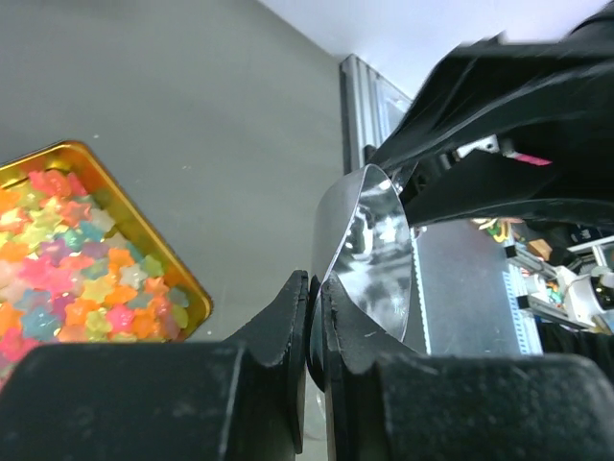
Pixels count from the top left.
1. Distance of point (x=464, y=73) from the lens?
Approximately 0.201 m
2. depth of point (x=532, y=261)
Approximately 0.952 m
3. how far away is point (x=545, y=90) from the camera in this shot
Approximately 0.158 m
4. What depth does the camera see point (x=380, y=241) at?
Approximately 0.161 m
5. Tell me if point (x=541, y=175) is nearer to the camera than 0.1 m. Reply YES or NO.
NO
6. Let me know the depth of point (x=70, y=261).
Approximately 0.278 m
